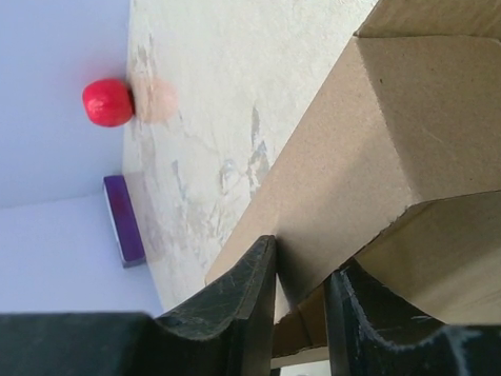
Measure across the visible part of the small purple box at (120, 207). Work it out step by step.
True size ≈ 19.2 cm
Edges: (112, 176), (135, 265)
Apparent size = √((135 − 112)² + (265 − 176)²) = 92 px
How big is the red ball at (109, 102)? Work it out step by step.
True size ≈ 6.9 cm
Edges: (85, 109), (130, 97)
Apparent size = √((130 − 85)² + (109 − 97)²) = 47 px
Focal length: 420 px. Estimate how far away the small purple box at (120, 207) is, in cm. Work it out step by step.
Depth = focal length × true size ÷ apparent size = 420 × 19.2 ÷ 92 = 87.7 cm
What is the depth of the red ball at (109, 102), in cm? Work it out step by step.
Depth = focal length × true size ÷ apparent size = 420 × 6.9 ÷ 47 = 61.7 cm
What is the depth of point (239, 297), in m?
0.090
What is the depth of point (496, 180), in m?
0.088
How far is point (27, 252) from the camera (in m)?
0.786
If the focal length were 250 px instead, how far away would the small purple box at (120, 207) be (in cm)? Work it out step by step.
Depth = focal length × true size ÷ apparent size = 250 × 19.2 ÷ 92 = 52.2 cm
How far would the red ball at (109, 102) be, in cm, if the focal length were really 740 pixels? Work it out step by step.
Depth = focal length × true size ÷ apparent size = 740 × 6.9 ÷ 47 = 108.6 cm
